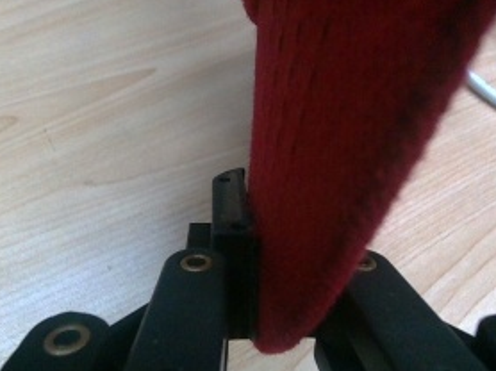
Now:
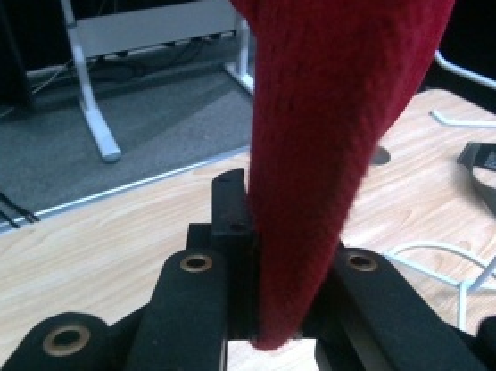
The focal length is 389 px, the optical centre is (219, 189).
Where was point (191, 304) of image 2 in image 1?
on the gripper
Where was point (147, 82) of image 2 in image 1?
out of view
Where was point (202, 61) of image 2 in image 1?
out of view
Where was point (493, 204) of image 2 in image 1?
out of view
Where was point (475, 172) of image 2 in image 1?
out of view
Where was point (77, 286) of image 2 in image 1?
out of view
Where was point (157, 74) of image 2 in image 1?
out of view
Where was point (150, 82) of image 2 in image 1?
out of view
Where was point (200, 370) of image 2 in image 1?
on the gripper
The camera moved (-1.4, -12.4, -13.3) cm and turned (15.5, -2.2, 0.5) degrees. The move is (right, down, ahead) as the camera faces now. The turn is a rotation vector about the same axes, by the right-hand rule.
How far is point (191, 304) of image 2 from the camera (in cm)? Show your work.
In image 1: it moves with the camera, so can't triangulate
Depth ~ 6.3 cm
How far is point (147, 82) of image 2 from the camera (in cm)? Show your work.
In image 1: out of view, so can't triangulate
Depth ~ 186.5 cm
